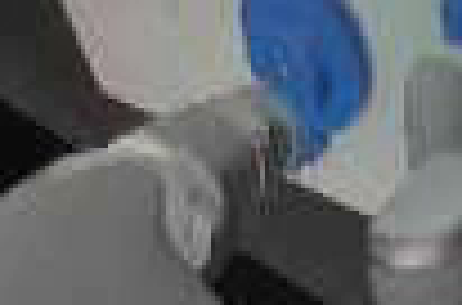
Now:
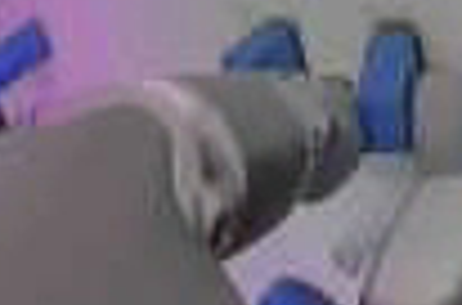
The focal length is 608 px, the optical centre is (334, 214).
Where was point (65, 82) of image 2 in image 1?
out of view
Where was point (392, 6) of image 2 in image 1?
out of view
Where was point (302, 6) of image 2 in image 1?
out of view
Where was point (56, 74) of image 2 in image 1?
out of view
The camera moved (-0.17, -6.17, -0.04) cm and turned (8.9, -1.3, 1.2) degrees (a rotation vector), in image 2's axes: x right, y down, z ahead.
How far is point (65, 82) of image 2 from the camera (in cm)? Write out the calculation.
Same point in image 1: out of view, so can't triangulate
Estimated depth ≈ 26.4 cm
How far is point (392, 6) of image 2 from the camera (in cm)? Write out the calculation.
Same point in image 1: out of view, so can't triangulate
Estimated depth ≈ 12.9 cm
